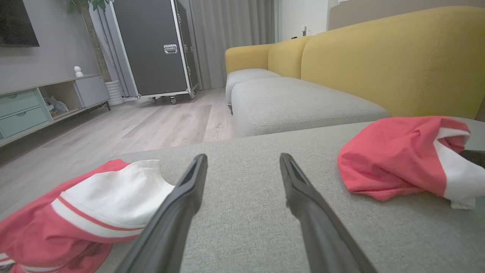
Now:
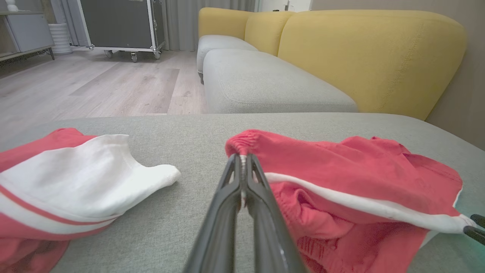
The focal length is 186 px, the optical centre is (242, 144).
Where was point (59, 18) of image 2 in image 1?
[113, 77]
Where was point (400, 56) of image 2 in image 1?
[426, 55]
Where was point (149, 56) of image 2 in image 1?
[186, 97]
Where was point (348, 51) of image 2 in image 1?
[370, 61]
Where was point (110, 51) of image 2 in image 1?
[153, 98]
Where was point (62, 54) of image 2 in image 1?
[116, 105]
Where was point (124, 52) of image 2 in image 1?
[165, 97]
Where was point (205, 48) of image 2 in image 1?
[232, 82]
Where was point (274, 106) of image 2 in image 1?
[297, 124]
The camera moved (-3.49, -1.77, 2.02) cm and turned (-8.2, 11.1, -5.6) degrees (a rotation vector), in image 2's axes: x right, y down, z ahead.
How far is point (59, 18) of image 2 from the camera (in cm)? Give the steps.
In image 1: (113, 77)
Lens distortion: too large to triangulate
Estimated depth ≈ 240.2 cm
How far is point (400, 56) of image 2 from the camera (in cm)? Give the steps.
In image 1: (426, 55)
Lens distortion: too large to triangulate
Estimated depth ≈ 63.5 cm
